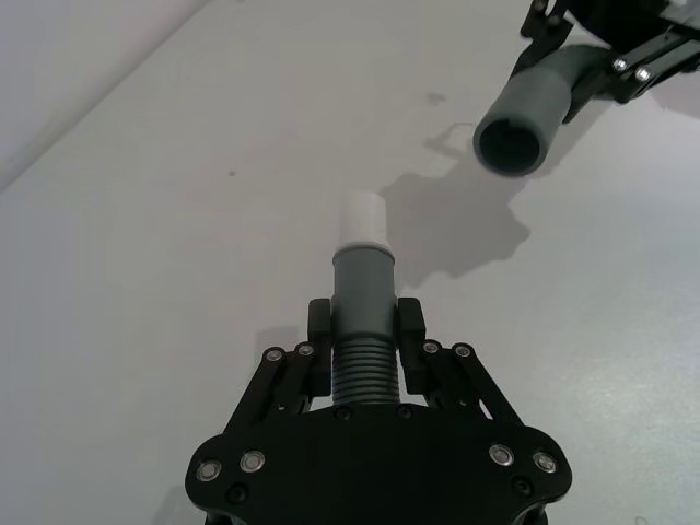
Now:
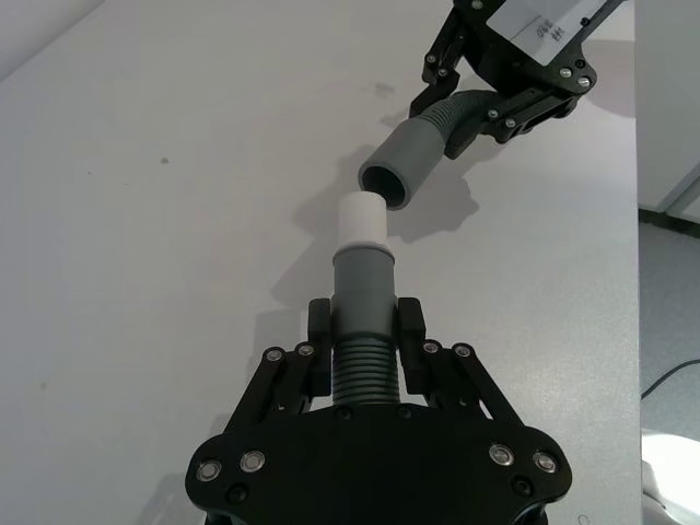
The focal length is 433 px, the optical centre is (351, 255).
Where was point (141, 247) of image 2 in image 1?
[214, 255]
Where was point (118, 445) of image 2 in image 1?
[200, 432]
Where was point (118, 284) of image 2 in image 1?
[196, 289]
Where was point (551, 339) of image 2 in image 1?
[607, 342]
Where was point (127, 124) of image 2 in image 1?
[198, 143]
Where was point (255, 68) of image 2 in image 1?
[311, 85]
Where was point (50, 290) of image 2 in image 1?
[139, 294]
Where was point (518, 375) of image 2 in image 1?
[573, 377]
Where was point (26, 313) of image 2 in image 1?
[121, 314]
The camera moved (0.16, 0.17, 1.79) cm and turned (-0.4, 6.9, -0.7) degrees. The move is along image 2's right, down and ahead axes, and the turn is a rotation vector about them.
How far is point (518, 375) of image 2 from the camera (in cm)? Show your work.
Match in image 1: (573, 377)
Lens distortion: small
With the camera's turn undone = (573, 377) rotated by (0.4, -6.9, 0.7) degrees = (509, 370)
Shift in x = 509 - 518 = -9 px, too small to triangulate
Depth ≈ 24.6 cm
